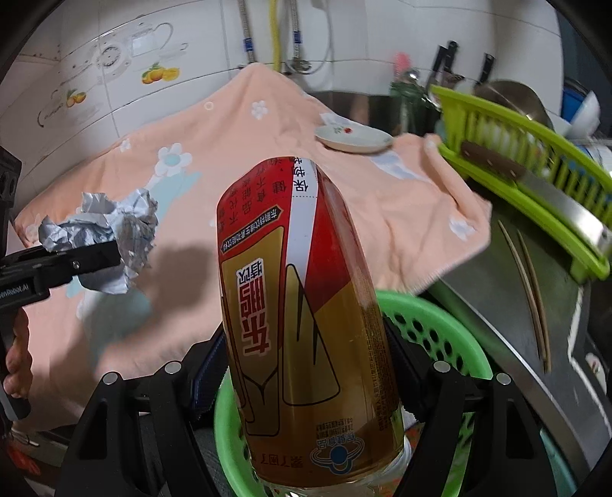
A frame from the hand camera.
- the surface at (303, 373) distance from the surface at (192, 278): 213 millimeters
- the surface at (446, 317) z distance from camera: 216 millimeters
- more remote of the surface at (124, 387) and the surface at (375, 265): the surface at (375, 265)
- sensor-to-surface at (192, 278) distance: 237 millimeters
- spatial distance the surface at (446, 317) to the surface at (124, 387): 269 millimeters
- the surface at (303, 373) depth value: 63 millimeters
